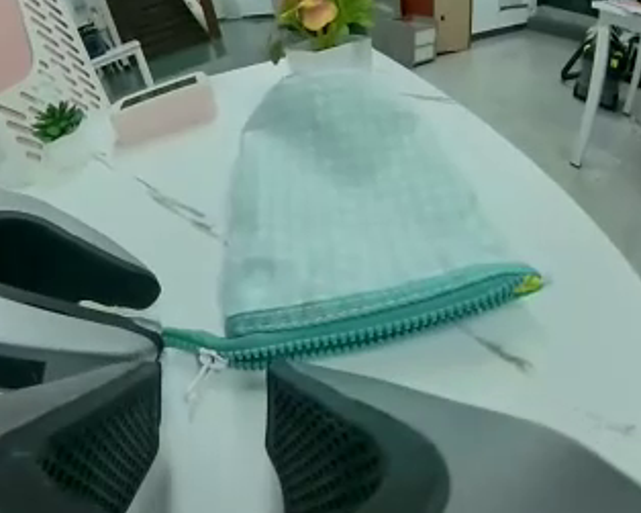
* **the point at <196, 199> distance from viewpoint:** 0.223 meters
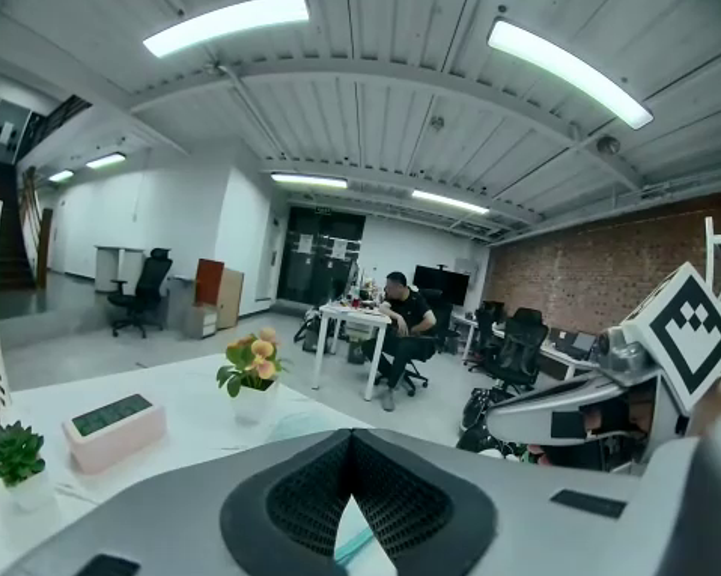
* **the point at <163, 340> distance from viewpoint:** 2.031 meters
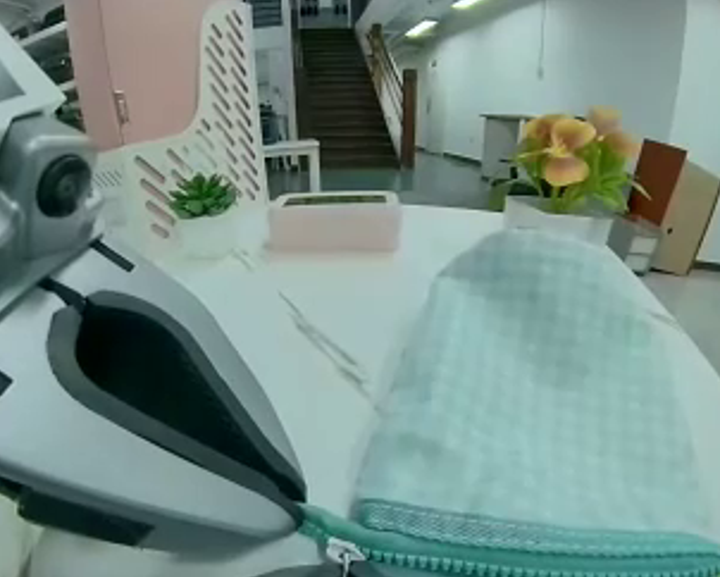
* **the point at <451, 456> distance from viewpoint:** 0.112 meters
